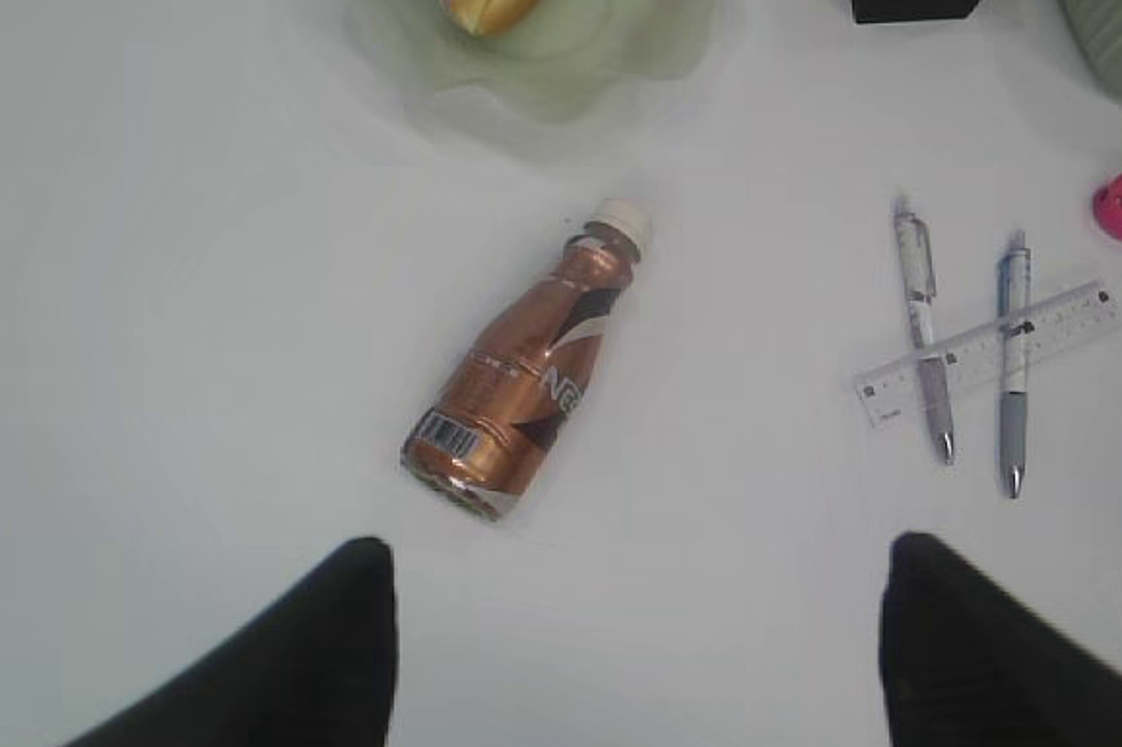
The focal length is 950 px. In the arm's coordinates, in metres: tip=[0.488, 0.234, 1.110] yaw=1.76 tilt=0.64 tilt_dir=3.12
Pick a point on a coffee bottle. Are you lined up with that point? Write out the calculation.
Coffee bottle: at (528, 387)
Where the gripper would land, going straight down: (518, 606)
Offset right in the picture ≈ 0.000 m
Offset up in the picture ≈ 0.094 m
Picture right, in the arm's axes = (cos(yaw), sin(yaw)) = (cos(1.76), sin(1.76)) = (-0.188, 0.982)
Picture up, in the arm's axes = (-sin(yaw), cos(yaw)) = (-0.982, -0.188)
Move = offset right · picture right + offset up · picture up = 0.000 · (-0.188, 0.982) + 0.094 · (-0.982, -0.188) = (-0.092, -0.018) m
New position = tip + move = (0.488, 0.234) + (-0.092, -0.018) = (0.396, 0.216) m
Distance to move = √((-0.092)² + (-0.018)²) = 0.094 m
Lined up (within 0.02 m)? 0.094 ≥ 0.02, so no
